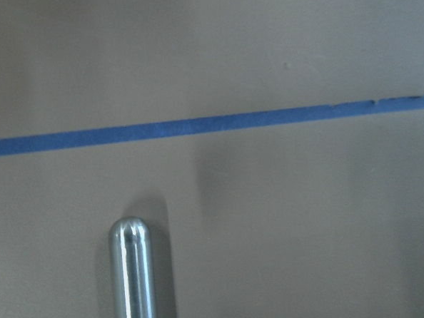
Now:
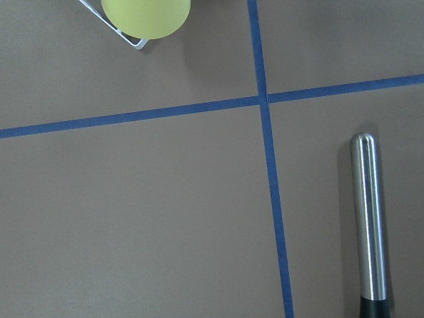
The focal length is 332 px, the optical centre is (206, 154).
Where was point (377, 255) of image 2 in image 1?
out of view
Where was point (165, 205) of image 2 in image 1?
out of view
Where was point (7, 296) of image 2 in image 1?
out of view
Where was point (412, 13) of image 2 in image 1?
[220, 13]
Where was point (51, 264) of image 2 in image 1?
out of view
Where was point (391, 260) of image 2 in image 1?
out of view
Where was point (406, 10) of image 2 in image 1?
[211, 7]
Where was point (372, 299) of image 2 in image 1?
out of view
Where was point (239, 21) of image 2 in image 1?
out of view
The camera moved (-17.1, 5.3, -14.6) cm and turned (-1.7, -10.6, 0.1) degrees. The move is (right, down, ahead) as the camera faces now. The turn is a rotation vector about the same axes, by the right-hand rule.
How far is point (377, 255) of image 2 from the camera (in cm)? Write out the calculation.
Match in image 1: out of view, so can't triangulate
Depth by eye ≈ 34.7 cm
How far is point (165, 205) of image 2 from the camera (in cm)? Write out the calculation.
Match in image 1: out of view, so can't triangulate
Depth by eye ≈ 37.0 cm
